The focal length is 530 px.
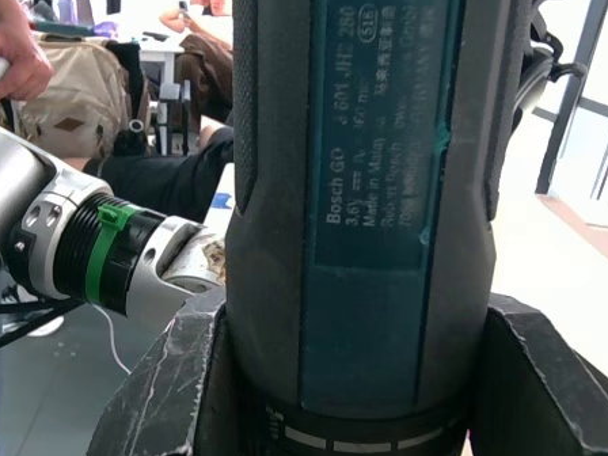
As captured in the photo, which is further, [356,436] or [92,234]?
[92,234]

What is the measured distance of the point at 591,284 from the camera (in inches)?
19.97

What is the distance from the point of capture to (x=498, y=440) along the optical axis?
0.236ft

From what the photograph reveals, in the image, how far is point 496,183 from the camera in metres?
0.065

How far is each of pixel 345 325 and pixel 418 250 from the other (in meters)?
0.013

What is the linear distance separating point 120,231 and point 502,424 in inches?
8.76

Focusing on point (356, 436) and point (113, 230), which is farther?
point (113, 230)

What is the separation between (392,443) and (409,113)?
0.044 m

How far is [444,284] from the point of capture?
0.213ft

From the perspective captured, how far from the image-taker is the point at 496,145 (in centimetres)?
6.3

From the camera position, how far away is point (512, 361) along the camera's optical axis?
68mm

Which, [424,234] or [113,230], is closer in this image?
[424,234]

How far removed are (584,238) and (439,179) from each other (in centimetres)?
66.5

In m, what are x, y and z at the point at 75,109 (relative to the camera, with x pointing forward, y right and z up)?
(1.235, -0.531, 0.275)

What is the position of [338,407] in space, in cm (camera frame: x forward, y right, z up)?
(7.0, 0.5, -2.4)

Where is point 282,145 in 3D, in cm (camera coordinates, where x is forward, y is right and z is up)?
(6.2, -0.3, 0.9)

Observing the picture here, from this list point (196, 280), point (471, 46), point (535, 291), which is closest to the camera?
point (471, 46)

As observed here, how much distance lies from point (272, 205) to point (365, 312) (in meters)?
0.017

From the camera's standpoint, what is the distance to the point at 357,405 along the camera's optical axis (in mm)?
70

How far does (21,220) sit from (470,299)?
24.5 centimetres

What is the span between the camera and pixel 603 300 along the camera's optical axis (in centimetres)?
47.5

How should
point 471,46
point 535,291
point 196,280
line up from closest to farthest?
1. point 471,46
2. point 196,280
3. point 535,291

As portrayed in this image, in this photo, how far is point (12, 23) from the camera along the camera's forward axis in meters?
0.731
